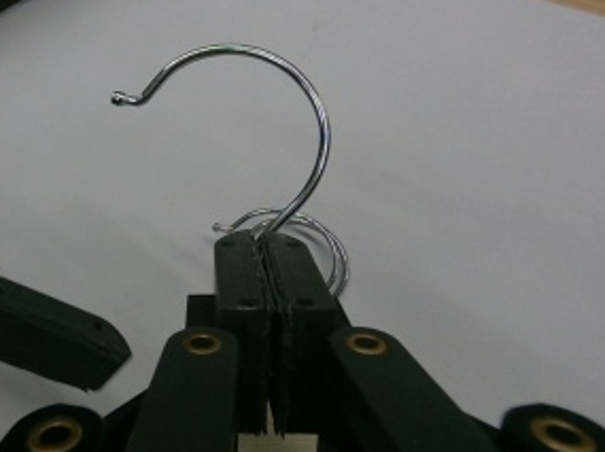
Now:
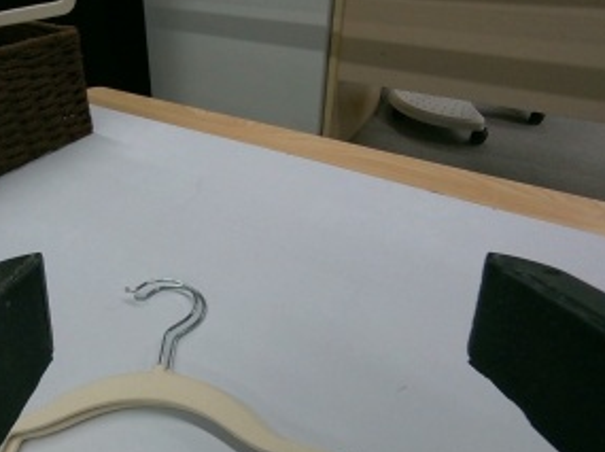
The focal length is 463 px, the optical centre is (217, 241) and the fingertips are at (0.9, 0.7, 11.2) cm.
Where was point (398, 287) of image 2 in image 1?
out of view
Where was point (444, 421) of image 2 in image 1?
out of view
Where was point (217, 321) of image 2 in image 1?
[363, 289]
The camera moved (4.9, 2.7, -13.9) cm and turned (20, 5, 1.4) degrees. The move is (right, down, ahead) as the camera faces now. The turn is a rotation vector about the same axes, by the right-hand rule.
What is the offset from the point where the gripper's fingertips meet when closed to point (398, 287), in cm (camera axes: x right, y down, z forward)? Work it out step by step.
In image 1: out of view, so can't triangulate
Estimated depth: about 32.7 cm
Right of the camera = (x - centre x) * depth / focal length = (398 - 217) * 32.7 / 463 = 12.8 cm
Down from the camera = (y - centre y) * depth / focal length = (287 - 241) * 32.7 / 463 = 3.2 cm
Offset = (right, down, depth) - fingertips = (12.8, 3.2, 32.7) - (0.9, 0.7, 11.2) = (11.9, 2.5, 21.5) cm
Would closing now pinch that exact spot? no
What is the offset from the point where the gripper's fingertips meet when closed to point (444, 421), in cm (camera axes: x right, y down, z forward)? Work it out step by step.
In image 1: out of view, so can't triangulate
Estimated depth: about 24.5 cm
Right of the camera = (x - centre x) * depth / focal length = (444 - 217) * 24.5 / 463 = 12.0 cm
Down from the camera = (y - centre y) * depth / focal length = (421 - 241) * 24.5 / 463 = 9.5 cm
Offset = (right, down, depth) - fingertips = (12.0, 9.5, 24.5) - (0.9, 0.7, 11.2) = (11.1, 8.8, 13.3) cm
Would closing now pinch that exact spot? no
